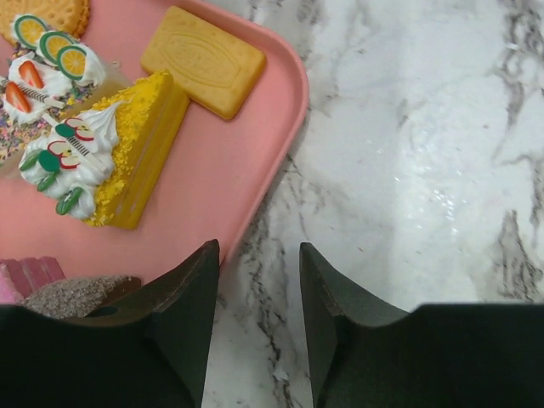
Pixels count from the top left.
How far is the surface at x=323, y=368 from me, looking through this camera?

8.1 centimetres

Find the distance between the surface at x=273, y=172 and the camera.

15.3 centimetres

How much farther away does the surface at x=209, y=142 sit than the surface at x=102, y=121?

2.3 centimetres

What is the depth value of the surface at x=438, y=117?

15.9 centimetres

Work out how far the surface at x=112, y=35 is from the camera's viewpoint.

17.6 centimetres

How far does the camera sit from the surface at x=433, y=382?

3.3 centimetres

